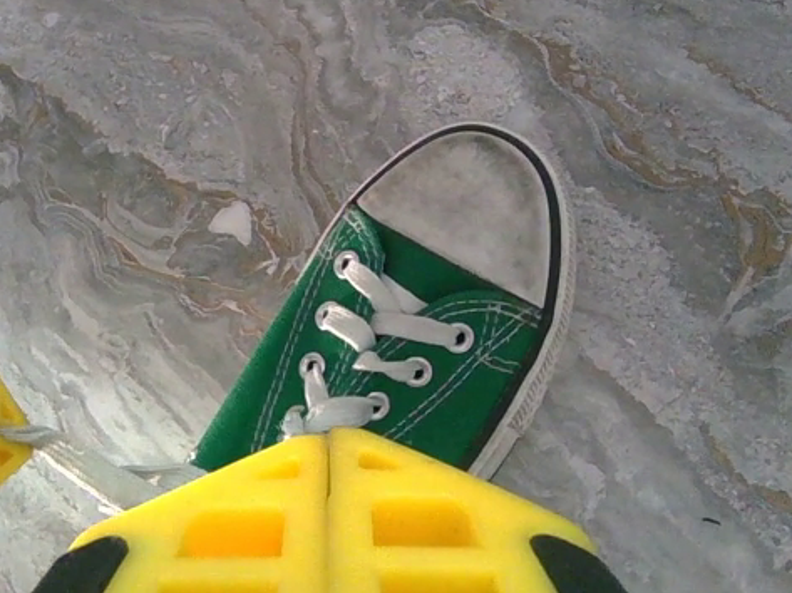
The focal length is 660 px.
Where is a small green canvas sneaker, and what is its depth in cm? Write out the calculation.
Location: (416, 334)
Edges: (304, 270), (536, 407)
Size in the image = √((536 − 304)² + (407 − 270)²) = 269 px
Physical size ≈ 8.7 cm
Depth = focal length × physical size / size in the image = 660 × 8.7 / 269 = 21.3 cm
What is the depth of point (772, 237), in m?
0.22
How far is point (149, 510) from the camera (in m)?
0.07
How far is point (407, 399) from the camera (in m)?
0.21
